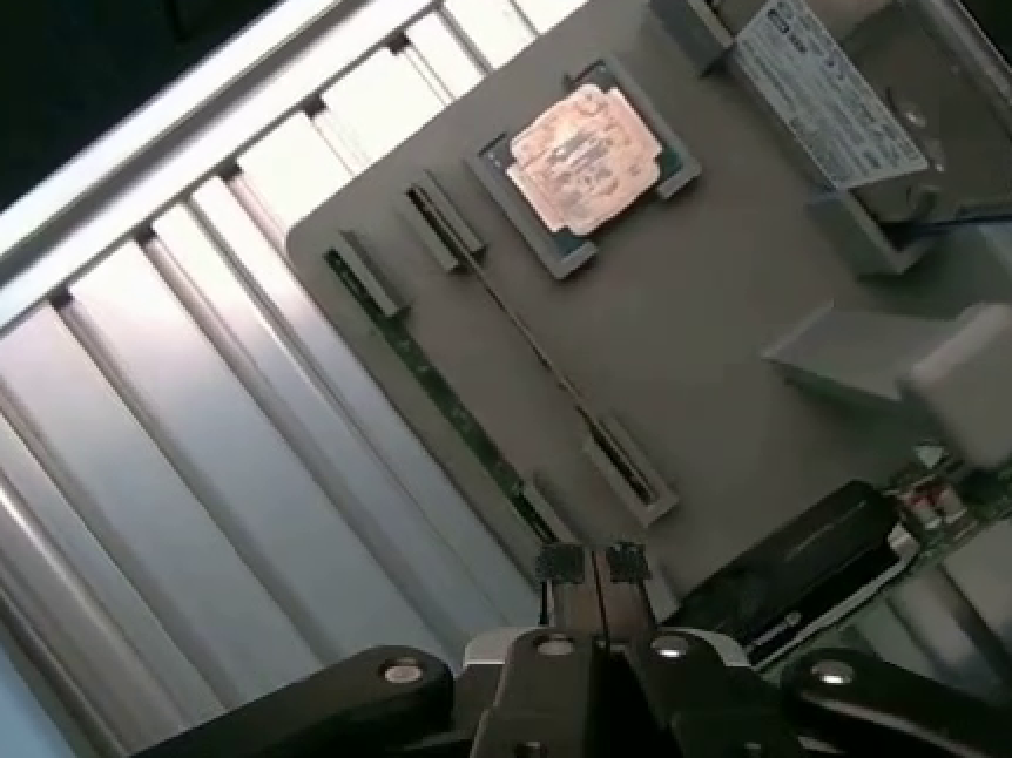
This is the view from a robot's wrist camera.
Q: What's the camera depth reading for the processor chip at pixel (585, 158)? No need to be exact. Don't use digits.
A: thirty-two centimetres
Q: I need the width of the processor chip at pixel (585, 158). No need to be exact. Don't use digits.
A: five centimetres
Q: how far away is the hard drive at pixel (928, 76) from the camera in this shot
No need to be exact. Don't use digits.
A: twenty-one centimetres
